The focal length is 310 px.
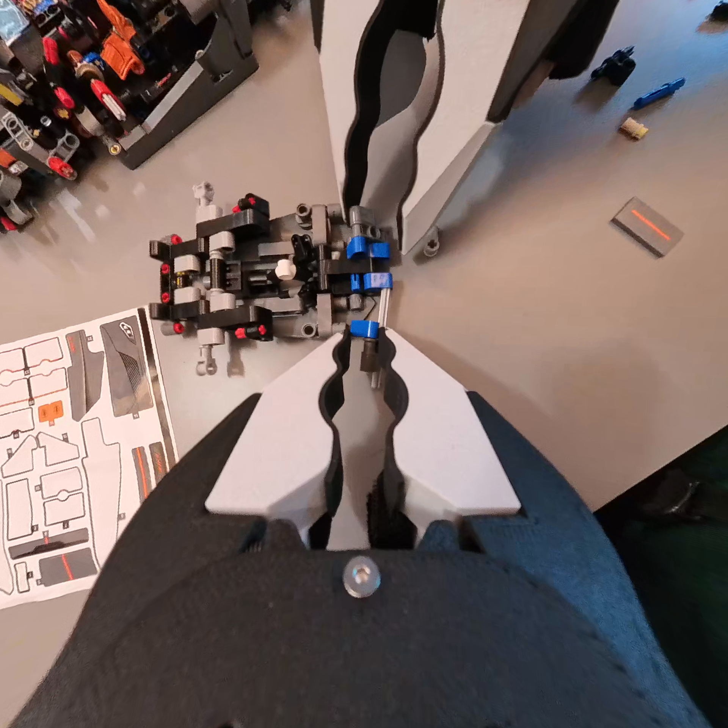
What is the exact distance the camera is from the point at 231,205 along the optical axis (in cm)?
18.3

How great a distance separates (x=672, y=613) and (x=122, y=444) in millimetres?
279

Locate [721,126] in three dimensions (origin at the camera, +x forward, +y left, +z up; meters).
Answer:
(0.165, -0.193, 0.128)

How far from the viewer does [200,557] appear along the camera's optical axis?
0.181ft

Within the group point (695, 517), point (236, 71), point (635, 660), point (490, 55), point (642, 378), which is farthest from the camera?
point (236, 71)

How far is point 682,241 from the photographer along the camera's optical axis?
0.531 ft

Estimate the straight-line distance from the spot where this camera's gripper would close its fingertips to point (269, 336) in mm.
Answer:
48

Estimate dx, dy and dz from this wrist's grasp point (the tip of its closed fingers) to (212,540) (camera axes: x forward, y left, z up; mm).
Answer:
(-94, 29, -49)

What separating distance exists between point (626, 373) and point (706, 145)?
0.132m

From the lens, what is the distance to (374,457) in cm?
16.6

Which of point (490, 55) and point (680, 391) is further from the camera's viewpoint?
point (680, 391)

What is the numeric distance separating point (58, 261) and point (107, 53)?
0.402 ft

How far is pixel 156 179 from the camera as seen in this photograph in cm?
18.7

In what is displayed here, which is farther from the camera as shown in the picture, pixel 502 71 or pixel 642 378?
pixel 642 378

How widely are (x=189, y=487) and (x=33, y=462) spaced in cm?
19.4

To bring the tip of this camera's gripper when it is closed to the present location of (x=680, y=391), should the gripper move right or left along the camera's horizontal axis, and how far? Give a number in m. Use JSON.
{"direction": "right", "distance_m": 0.162}

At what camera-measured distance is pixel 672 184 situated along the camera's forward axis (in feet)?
0.539

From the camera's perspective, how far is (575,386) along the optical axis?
16.1 centimetres

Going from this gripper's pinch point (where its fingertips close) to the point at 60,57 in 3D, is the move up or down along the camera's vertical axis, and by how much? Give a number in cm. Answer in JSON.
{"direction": "up", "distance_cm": 14.5}

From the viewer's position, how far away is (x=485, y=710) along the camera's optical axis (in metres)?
0.037

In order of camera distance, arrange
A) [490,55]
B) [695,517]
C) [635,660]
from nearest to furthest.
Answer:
[635,660]
[490,55]
[695,517]

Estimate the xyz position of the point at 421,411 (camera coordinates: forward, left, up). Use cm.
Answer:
(8.7, -1.6, -1.4)

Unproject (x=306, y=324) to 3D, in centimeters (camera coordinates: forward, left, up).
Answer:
(15.9, 3.0, 2.0)

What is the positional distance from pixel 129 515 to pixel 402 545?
153 millimetres

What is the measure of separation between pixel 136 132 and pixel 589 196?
0.260 meters

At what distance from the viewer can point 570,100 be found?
172 mm

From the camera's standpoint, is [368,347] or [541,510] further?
[368,347]
